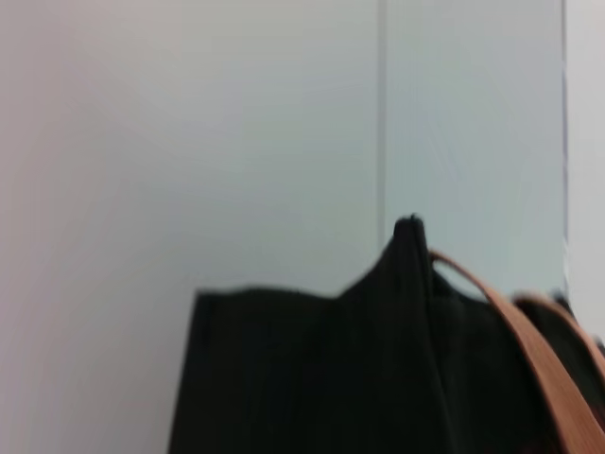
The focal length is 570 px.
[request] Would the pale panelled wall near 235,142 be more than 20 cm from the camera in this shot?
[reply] yes
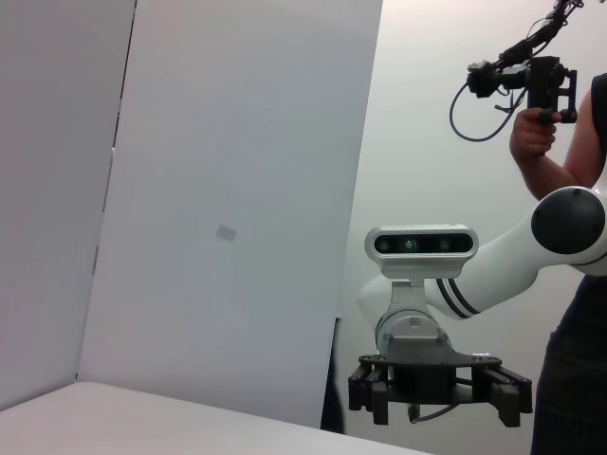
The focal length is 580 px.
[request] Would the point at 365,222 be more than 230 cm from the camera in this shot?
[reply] no
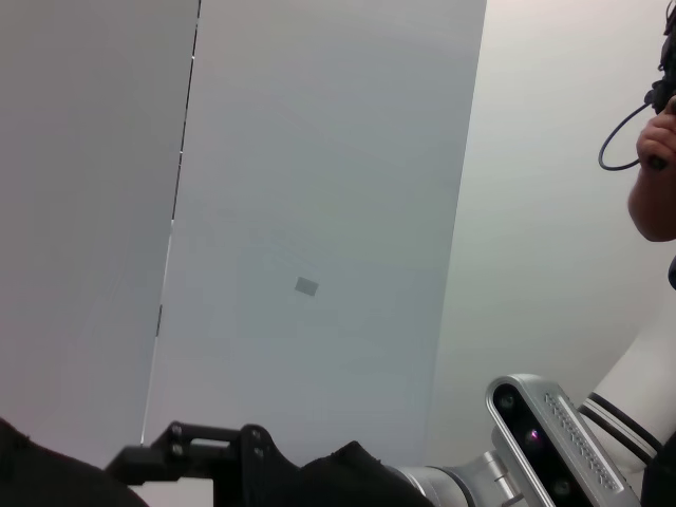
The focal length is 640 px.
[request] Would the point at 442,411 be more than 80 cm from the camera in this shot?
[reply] yes
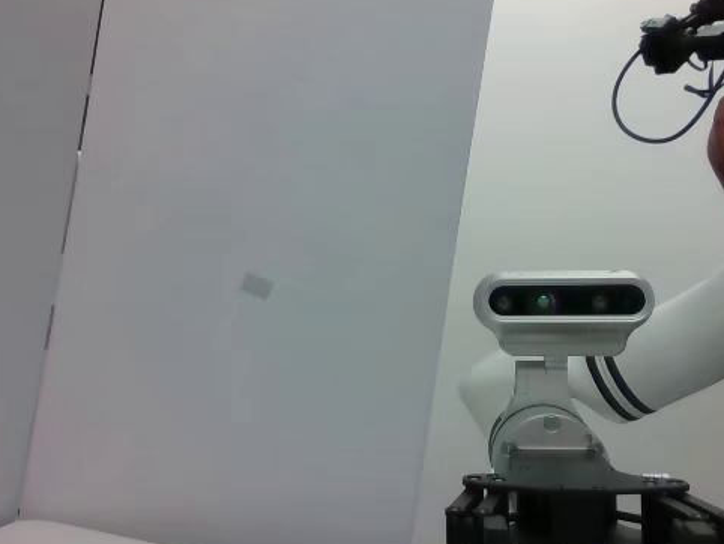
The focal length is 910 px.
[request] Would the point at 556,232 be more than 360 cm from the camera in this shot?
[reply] no
